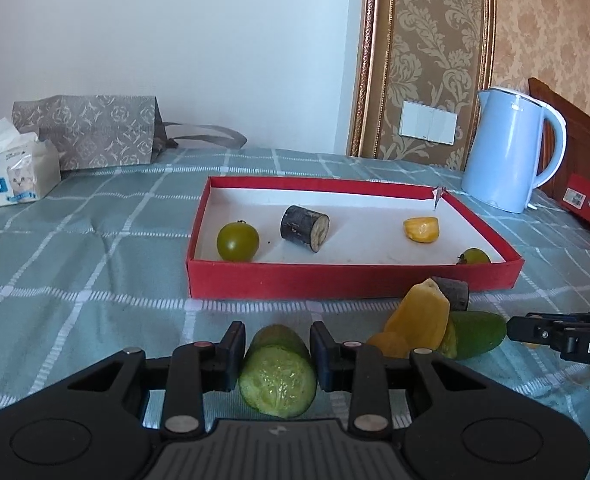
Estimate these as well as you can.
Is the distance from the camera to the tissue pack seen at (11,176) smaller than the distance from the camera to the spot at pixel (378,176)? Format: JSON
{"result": true}
